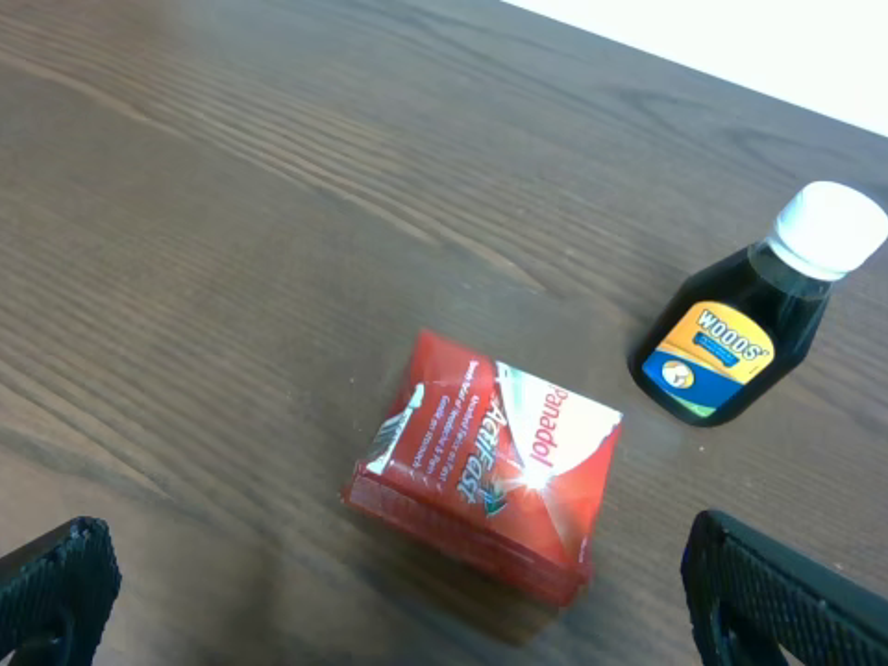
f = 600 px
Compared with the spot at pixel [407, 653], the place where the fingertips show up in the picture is higher.
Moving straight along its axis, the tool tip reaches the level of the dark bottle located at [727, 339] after 139 millimetres.
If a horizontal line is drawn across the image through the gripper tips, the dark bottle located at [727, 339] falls above it.
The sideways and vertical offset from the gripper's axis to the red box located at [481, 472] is 33 millimetres to the right and 59 millimetres down.
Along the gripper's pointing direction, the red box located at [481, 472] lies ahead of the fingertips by 91 millimetres.
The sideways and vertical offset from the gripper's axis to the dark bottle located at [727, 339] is 134 millimetres to the right and 33 millimetres down.
